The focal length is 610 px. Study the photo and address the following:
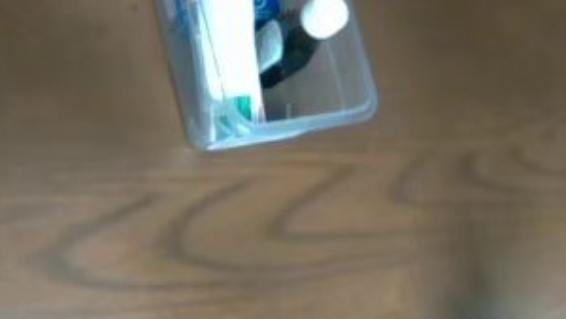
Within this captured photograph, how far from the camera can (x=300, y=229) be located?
0.550 metres

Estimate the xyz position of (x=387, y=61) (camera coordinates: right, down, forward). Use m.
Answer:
(0.102, -0.099, 0.645)

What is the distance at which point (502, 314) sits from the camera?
2.110 ft

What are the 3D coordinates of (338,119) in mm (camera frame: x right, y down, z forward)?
(39, -30, 473)

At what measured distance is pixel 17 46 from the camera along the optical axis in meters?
0.458

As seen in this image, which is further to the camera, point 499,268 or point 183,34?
point 499,268

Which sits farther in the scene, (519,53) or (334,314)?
(519,53)

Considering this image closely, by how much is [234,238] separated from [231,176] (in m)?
0.053

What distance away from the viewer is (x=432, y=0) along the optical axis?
0.697 m

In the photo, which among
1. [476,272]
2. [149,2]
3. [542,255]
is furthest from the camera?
[542,255]

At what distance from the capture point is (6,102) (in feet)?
1.456

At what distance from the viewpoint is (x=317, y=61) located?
0.526 meters

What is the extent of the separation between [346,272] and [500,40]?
0.345m

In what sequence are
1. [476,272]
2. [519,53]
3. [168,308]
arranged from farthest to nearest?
[519,53] → [476,272] → [168,308]

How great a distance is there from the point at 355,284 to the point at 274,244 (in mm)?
86

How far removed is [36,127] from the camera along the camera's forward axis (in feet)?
1.481

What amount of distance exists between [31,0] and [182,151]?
6.94 inches

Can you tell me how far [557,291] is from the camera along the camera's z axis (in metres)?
0.687

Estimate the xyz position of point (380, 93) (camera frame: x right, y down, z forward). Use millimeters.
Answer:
(92, -66, 631)

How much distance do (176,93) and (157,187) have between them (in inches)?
3.35

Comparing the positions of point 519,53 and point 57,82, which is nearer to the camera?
point 57,82

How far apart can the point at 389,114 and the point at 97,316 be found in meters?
0.344

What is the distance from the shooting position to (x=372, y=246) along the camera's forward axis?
0.584m
